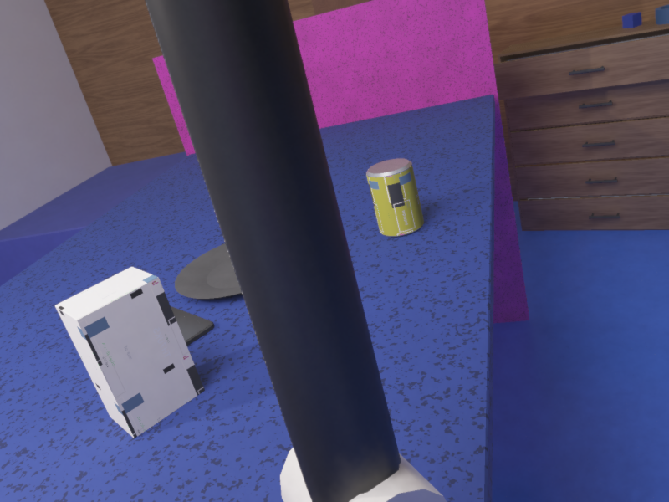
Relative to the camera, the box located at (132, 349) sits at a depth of 641 millimetres.
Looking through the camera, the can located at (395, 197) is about 939 millimetres away.
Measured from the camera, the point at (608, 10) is 2373 millimetres away.
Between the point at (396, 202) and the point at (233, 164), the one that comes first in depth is the point at (233, 164).
